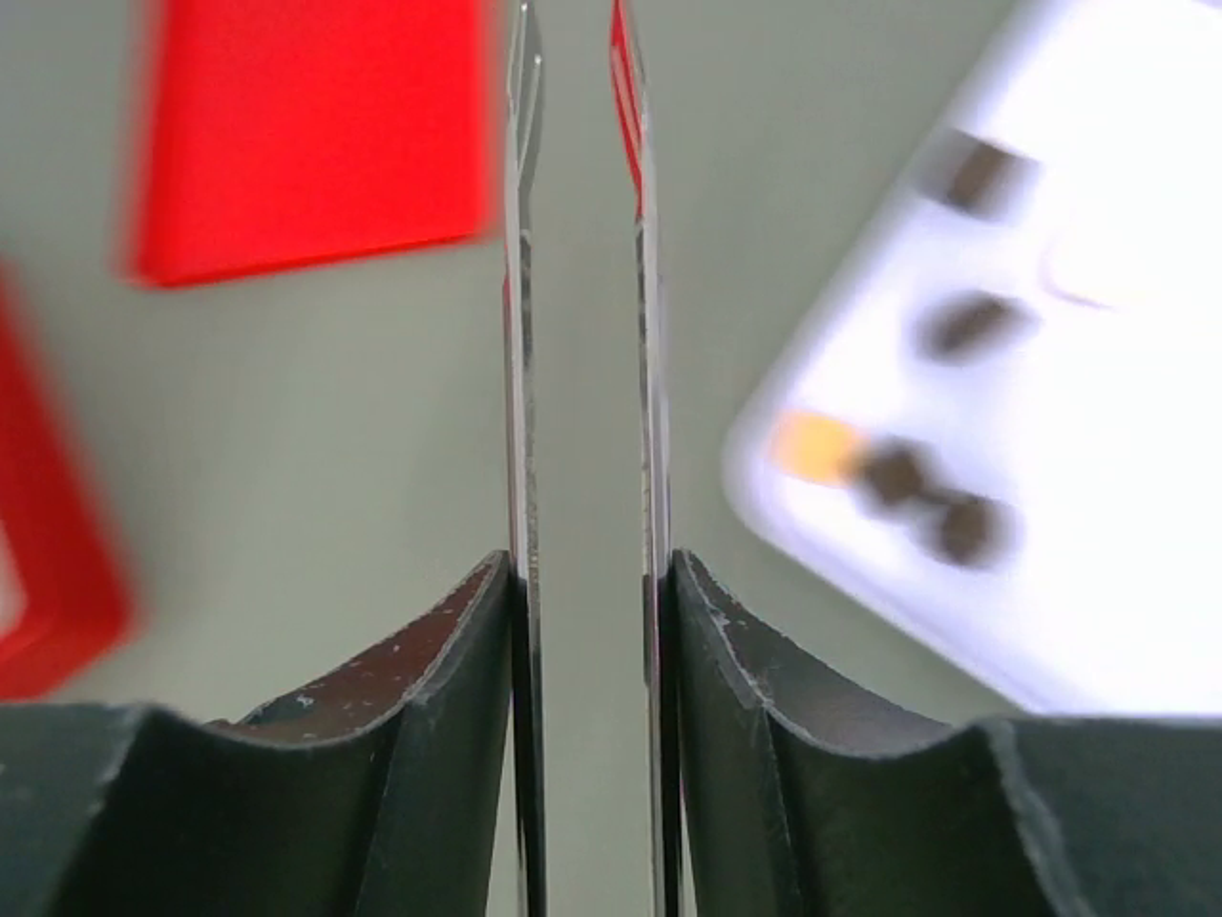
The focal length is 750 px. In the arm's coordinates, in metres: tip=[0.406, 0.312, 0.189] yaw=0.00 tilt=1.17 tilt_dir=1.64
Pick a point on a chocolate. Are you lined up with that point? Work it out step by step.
Chocolate: at (892, 476)
Where the gripper would land if lowered straight down: (669, 628)
Offset right in the picture ≈ 0.091 m
Offset up in the picture ≈ 0.056 m
Picture right, in the arm's axes = (cos(yaw), sin(yaw)) = (cos(0.00), sin(0.00)) = (1.000, 0.000)
Picture up, in the arm's axes = (-sin(yaw), cos(yaw)) = (0.000, 1.000)
Move = offset right × picture right + offset up × picture up = 0.091 × (1.000, 0.000) + 0.056 × (0.000, 1.000) = (0.091, 0.056) m
Target = tip + move = (0.406, 0.312) + (0.091, 0.056) = (0.497, 0.368) m
Distance to move = √(0.091² + 0.056²) = 0.107 m
Lined up (within 0.02 m)? 0.107 ≥ 0.02, so no
